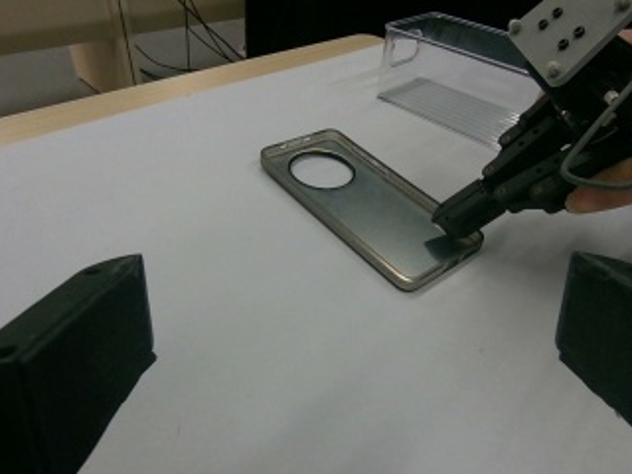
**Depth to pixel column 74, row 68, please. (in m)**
Approximately 2.094 metres.

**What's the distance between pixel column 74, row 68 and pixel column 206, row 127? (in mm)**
Approximately 2150 millimetres.

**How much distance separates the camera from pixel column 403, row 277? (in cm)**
Approximately 26.2 centimetres.

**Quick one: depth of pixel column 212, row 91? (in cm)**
Approximately 44.4 centimetres.

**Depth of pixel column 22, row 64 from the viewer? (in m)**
Approximately 2.084 metres.

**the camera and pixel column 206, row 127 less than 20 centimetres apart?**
No.

